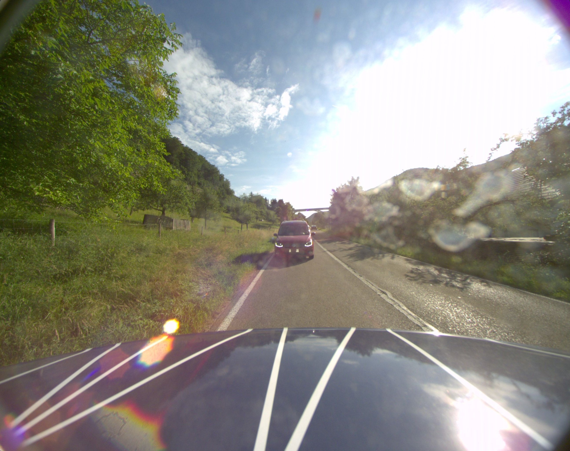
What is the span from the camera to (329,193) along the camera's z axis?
31791 mm

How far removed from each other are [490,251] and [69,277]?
14426mm

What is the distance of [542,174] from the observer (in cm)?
602

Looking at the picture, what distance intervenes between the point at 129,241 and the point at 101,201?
77.3 inches

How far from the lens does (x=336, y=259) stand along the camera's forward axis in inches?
364

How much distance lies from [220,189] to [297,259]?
58.3 meters

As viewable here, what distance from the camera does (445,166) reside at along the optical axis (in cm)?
1656

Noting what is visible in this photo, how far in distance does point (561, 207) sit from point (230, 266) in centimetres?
1047

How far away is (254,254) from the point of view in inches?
419

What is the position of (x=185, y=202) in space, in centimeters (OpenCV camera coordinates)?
(-773, -196, 1542)

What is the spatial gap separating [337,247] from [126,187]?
11950 mm

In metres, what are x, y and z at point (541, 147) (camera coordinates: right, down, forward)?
(8.43, -2.63, 6.60)

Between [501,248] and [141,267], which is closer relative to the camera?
[141,267]

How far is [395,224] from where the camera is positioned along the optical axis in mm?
14501

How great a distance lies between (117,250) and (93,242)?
858 millimetres

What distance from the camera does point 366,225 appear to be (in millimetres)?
23044

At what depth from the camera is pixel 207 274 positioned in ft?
21.6

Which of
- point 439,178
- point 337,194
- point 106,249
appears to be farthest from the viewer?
point 337,194

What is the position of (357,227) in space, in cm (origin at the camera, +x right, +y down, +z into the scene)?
(851, -4, 2375)

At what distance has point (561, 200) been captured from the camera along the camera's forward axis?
556 centimetres

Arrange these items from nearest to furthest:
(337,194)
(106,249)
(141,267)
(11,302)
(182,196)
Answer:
(11,302) < (141,267) < (106,249) < (182,196) < (337,194)

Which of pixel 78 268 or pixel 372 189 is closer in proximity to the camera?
pixel 78 268

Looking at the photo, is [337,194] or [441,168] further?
[337,194]
